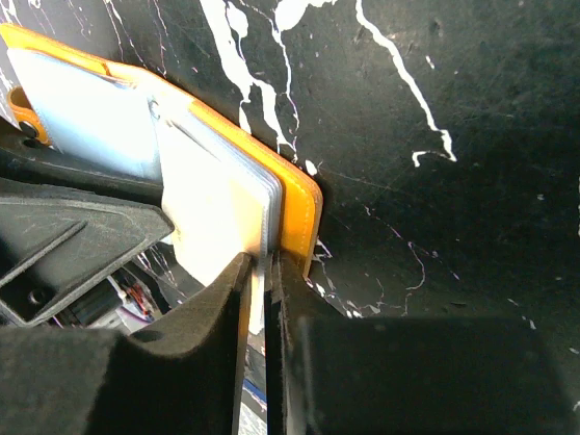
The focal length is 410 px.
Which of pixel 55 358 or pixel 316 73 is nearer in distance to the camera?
pixel 55 358

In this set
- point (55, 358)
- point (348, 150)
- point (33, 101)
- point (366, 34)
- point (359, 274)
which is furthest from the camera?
point (33, 101)

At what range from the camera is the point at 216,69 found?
0.121 m

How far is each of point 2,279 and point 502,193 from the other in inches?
7.37

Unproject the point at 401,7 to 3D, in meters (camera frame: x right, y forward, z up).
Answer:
(0.020, 0.073, 0.038)

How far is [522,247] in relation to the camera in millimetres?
83

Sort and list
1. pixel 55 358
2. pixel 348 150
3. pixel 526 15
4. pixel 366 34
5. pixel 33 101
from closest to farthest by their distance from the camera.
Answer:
pixel 55 358
pixel 526 15
pixel 366 34
pixel 348 150
pixel 33 101

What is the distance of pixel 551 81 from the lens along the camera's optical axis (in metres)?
0.063

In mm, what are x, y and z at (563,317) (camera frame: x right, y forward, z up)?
(57, 85, -21)

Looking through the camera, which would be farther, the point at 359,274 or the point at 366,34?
the point at 359,274

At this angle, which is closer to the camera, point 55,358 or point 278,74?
point 55,358

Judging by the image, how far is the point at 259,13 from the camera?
0.319 feet

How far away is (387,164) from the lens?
3.77 inches

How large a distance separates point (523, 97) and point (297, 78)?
0.169 feet

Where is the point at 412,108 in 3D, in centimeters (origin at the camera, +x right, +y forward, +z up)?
(2.5, 8.3, 2.2)

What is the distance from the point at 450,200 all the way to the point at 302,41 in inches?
1.91

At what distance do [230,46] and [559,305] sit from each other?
0.100 meters

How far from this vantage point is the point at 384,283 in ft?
0.400

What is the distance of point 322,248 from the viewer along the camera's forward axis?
13.5 cm

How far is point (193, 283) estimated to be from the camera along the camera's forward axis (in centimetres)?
27.0

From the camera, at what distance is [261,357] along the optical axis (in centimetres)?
25.8

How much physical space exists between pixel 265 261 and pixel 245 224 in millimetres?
16
